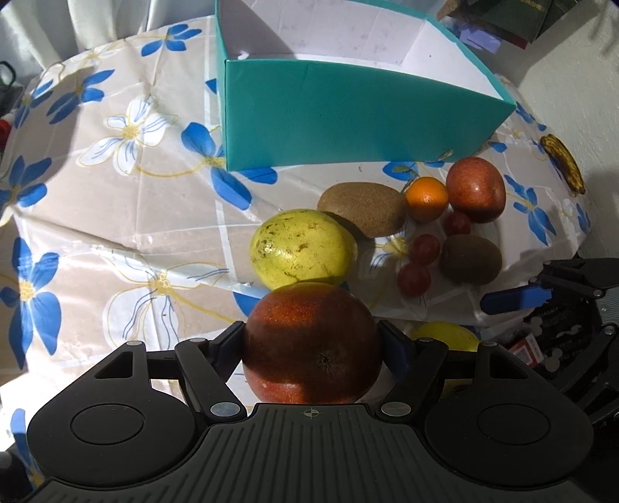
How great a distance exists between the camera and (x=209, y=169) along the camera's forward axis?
226 millimetres

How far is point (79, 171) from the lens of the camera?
20.4cm

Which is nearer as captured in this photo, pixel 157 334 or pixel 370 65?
pixel 157 334

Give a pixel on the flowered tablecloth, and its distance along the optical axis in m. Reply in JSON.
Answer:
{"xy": [115, 194], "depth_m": 0.205}

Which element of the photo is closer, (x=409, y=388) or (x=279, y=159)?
(x=409, y=388)

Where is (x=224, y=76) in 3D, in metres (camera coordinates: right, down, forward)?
(-0.052, -0.108, 0.145)

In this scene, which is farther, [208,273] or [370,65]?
[370,65]

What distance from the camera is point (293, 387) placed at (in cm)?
10.6

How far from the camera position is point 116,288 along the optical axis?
0.179 metres

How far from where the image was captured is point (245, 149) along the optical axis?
0.213 m

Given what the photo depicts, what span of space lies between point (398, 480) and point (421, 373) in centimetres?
4.5

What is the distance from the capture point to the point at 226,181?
228 mm

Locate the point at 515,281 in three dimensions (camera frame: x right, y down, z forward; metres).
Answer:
(0.230, 0.029, 0.263)

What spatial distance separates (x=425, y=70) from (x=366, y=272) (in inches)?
12.76

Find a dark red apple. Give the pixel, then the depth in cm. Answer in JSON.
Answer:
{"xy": [310, 348], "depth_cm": 10.9}

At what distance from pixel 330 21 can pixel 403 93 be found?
8.27 inches

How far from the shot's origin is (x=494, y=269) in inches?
8.90

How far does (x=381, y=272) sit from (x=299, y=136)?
0.416 feet

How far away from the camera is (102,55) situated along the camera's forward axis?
27.0cm
